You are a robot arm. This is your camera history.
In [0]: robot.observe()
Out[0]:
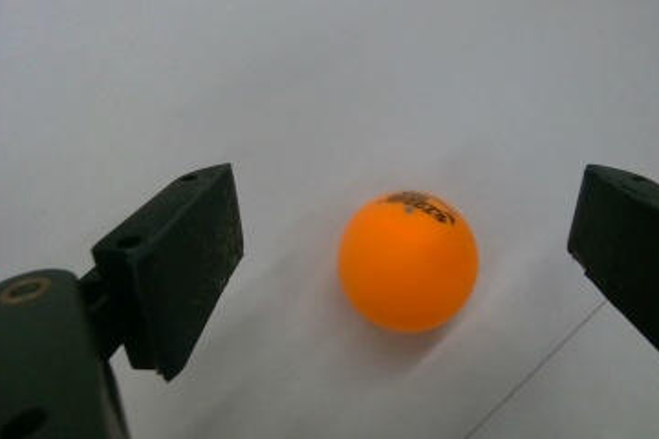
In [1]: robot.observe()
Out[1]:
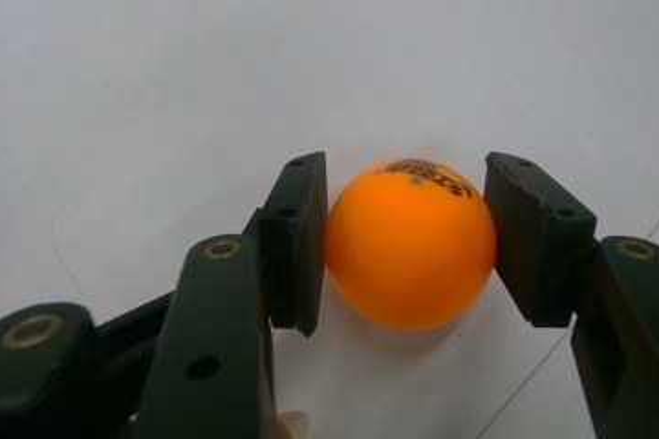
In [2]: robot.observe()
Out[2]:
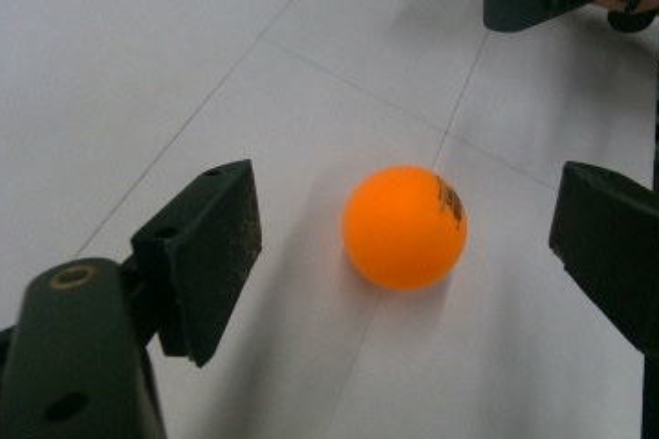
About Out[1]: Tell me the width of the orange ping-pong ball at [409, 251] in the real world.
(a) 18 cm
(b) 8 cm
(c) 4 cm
(c)
